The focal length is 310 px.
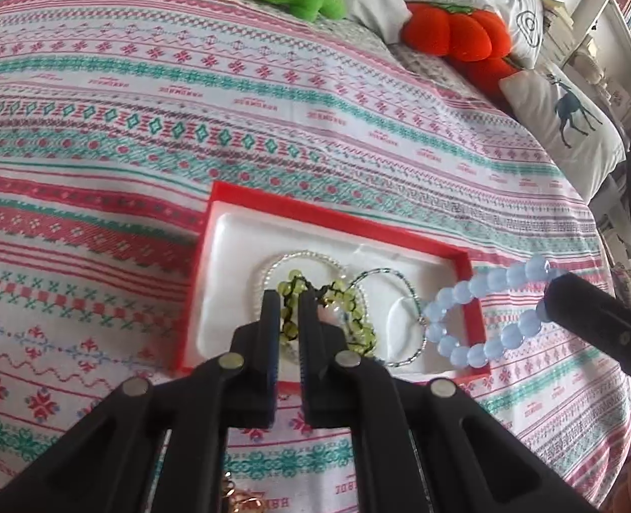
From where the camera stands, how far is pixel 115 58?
0.201 meters

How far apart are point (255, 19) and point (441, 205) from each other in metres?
0.301

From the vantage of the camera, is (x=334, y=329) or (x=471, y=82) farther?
(x=471, y=82)

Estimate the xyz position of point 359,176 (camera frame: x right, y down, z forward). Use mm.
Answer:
(38, -68, 260)

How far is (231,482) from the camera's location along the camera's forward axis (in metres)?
0.124

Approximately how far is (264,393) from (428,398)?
4.1 cm

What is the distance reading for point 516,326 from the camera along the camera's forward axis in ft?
0.365

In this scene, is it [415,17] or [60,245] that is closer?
[60,245]

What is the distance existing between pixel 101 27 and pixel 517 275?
397 millimetres

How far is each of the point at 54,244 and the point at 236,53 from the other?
252mm

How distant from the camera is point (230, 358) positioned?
0.079 m

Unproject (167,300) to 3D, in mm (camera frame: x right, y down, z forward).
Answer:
(-81, 26, 158)

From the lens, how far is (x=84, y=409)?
0.103 m

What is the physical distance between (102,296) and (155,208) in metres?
0.064

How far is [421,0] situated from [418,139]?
1.976 ft

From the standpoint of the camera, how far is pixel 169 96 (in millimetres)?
216

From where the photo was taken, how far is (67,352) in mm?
110

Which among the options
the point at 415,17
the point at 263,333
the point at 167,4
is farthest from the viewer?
the point at 415,17

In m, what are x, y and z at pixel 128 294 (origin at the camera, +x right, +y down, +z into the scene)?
(-0.099, 0.023, 0.144)

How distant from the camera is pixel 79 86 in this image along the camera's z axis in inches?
7.02

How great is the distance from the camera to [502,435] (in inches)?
2.07

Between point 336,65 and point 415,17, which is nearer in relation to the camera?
point 336,65

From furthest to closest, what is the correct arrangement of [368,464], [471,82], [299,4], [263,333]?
[471,82], [299,4], [263,333], [368,464]
